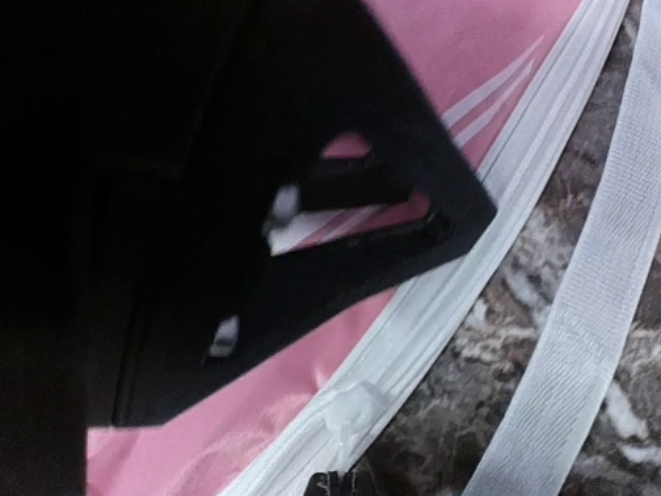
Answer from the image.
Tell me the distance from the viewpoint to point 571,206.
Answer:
9.7 centimeters
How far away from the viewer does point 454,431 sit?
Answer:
9.4 centimeters
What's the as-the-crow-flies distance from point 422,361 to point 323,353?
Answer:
2.4 centimeters
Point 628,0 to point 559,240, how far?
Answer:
8.5 centimeters
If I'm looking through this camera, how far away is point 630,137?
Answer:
9.5 centimeters
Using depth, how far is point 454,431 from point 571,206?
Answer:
6.0 centimeters
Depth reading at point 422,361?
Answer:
10.1 centimeters
